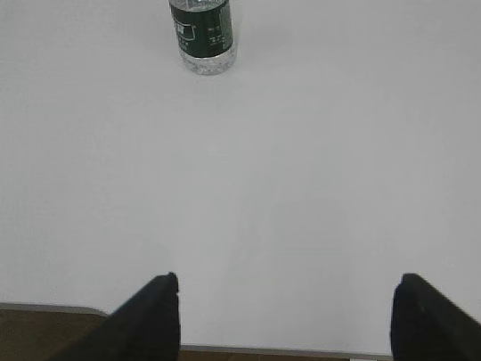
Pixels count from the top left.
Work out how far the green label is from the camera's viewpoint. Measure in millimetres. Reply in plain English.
Close to 432 millimeters.
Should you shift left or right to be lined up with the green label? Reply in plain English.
Left, that's it.
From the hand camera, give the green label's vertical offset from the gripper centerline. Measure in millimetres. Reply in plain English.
40 millimeters up in the tool frame.
